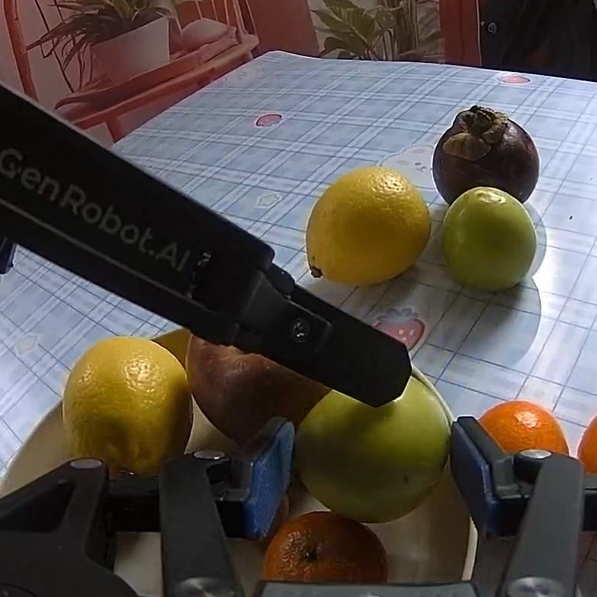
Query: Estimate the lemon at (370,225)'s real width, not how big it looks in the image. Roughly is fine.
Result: 0.06 m
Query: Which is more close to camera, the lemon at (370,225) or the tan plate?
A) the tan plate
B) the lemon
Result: A
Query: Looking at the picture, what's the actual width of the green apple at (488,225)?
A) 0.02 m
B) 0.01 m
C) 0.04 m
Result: C
